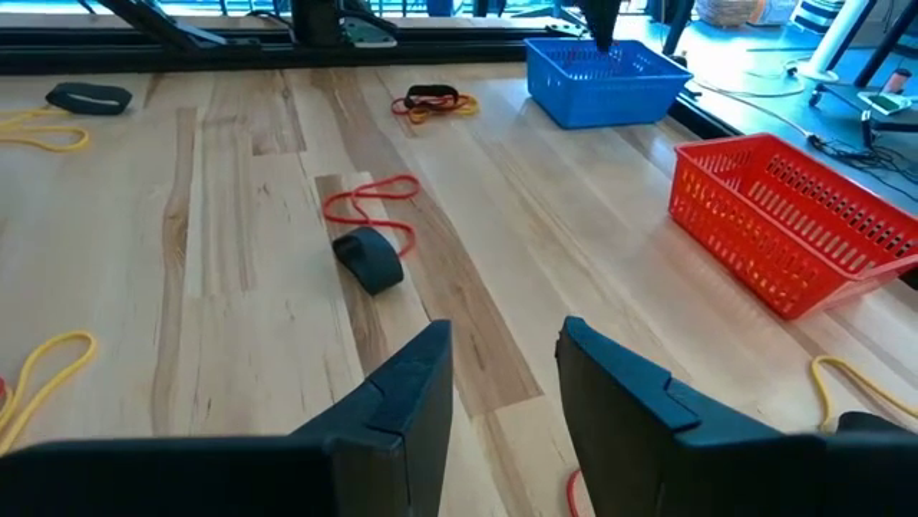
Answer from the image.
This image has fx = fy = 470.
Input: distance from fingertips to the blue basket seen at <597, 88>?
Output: approx. 405 millimetres
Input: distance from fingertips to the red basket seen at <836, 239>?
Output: approx. 368 millimetres
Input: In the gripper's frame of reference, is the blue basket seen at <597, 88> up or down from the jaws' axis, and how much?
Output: 54 millimetres up
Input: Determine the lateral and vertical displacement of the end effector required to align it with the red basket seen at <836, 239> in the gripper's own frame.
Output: 272 millimetres right / 53 millimetres down
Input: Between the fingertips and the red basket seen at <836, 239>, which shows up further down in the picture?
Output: the fingertips
